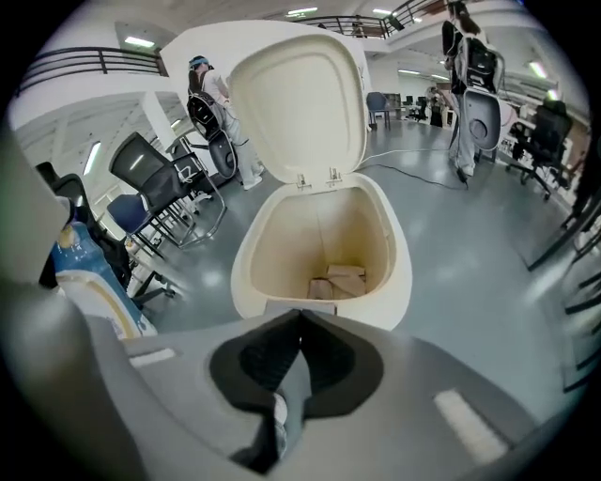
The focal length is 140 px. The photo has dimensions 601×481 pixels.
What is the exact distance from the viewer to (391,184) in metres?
0.882

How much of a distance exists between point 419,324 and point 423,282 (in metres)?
0.162

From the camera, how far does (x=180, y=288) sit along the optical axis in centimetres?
78.9

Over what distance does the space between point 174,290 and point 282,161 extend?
1165mm

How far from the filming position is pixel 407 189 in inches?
31.68

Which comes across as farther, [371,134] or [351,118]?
[371,134]

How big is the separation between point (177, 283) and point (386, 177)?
1.806 metres

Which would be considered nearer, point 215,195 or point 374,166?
point 374,166

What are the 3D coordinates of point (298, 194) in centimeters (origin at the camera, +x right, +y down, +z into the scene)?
(-0.6, -9.2, 28.7)

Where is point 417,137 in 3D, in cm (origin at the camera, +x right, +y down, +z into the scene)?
(188.0, -164.2, 160.3)

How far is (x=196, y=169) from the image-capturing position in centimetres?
176.0

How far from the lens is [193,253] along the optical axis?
102.7cm

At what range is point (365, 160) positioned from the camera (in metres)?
1.272

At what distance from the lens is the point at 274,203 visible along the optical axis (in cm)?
28.2

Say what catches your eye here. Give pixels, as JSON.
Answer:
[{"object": "open bin", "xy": [245, 271]}]

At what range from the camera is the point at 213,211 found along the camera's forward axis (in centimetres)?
147.7

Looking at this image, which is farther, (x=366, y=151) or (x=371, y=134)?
(x=371, y=134)

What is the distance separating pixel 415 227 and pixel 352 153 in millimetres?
605
